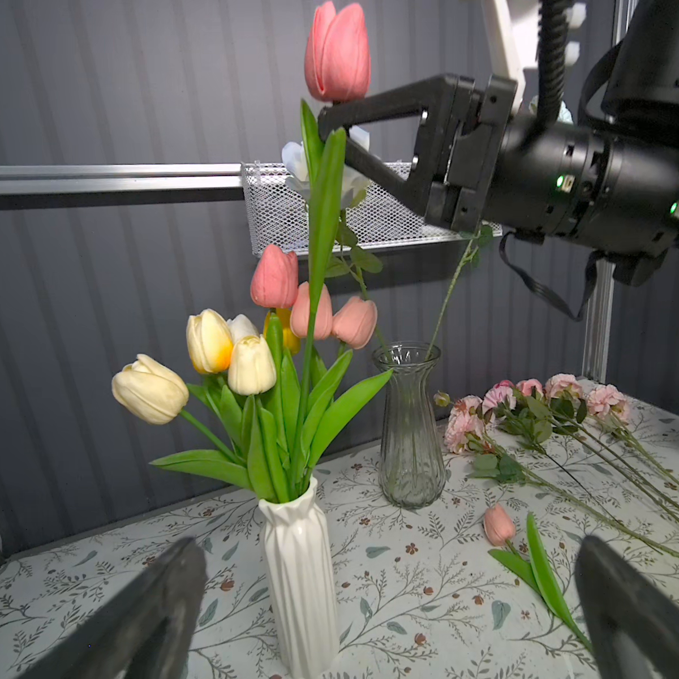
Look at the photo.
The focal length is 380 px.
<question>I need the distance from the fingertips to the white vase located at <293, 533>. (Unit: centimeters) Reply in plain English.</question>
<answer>25.8 centimeters from the fingertips.</answer>
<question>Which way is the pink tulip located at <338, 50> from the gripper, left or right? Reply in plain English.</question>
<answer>Left, judging by the image.</answer>
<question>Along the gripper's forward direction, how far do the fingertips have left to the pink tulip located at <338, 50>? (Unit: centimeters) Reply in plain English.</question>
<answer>Looks like 18.6 centimeters.</answer>
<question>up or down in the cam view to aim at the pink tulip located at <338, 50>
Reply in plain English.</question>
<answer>Move up in the image.</answer>
